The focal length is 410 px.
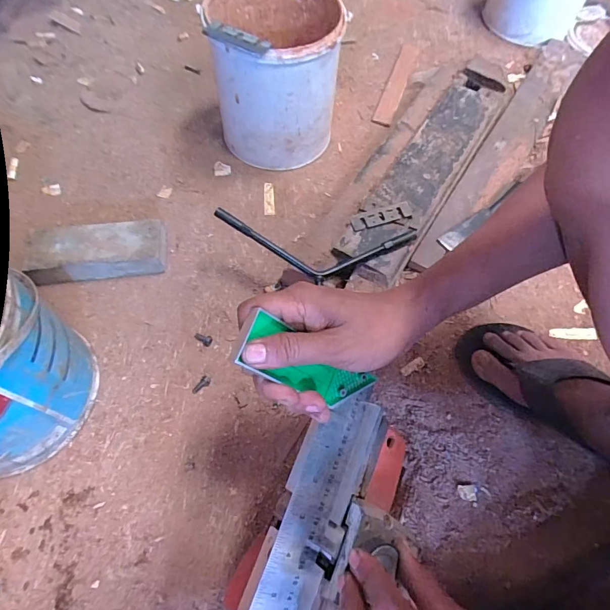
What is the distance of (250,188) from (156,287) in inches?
8.31

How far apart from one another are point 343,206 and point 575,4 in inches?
27.94

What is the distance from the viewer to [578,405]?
1.408ft

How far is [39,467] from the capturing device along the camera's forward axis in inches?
17.05

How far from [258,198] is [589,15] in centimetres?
93.0

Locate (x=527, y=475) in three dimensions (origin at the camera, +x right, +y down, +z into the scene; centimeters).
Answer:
(24.8, 19.0, 45.5)

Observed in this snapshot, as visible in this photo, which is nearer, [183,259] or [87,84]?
[183,259]

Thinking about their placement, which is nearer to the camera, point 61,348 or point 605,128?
point 605,128

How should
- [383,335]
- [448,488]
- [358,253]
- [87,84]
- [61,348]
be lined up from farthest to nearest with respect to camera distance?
[87,84]
[358,253]
[448,488]
[61,348]
[383,335]

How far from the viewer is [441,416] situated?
48.4cm

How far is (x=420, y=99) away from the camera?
689mm

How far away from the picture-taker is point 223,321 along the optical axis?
0.520 meters

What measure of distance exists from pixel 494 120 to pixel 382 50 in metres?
0.293

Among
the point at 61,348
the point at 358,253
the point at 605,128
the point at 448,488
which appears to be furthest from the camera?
the point at 358,253

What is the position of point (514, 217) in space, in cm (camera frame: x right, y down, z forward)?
(15.4, -6.4, 29.9)

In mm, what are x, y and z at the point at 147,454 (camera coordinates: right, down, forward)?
(-172, 162, 445)

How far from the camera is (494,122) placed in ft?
2.221

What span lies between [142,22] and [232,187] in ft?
1.627

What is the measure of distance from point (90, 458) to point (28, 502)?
67mm

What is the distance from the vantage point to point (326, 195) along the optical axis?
2.060 ft

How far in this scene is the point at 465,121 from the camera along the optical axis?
0.648m

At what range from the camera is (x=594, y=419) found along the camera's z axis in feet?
1.363

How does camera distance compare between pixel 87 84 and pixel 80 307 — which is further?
pixel 87 84
